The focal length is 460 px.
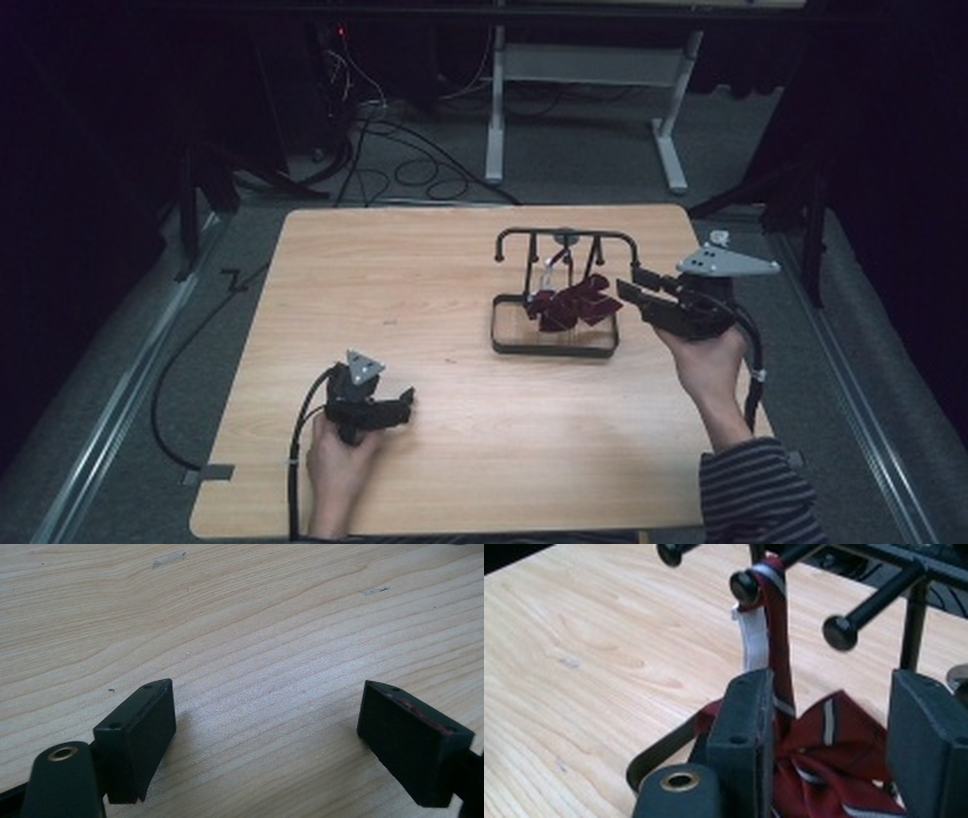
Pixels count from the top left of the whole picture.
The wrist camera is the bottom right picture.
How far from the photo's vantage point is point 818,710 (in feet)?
0.575

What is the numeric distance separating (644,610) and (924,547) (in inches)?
62.81

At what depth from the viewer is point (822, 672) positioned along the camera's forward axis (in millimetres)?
403

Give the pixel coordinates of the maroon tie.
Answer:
[827,757]

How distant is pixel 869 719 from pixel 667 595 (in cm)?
39.4

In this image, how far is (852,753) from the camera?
18.8 centimetres

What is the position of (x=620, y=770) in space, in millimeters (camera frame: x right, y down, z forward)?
(-76, 66, 353)

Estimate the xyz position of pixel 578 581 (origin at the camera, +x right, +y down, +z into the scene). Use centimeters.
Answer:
(-17.0, -11.7, 57.5)

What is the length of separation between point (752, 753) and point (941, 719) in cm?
3.4

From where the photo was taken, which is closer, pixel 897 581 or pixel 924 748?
pixel 924 748

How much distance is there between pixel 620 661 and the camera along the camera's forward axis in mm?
449

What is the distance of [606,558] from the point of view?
611 millimetres

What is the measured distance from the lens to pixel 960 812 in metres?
0.072

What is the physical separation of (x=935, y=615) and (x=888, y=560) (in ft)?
1.037

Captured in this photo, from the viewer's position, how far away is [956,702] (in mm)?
83

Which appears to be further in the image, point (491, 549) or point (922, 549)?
point (922, 549)

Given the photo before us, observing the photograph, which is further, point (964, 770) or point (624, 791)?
point (624, 791)

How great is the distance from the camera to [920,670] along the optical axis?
389mm
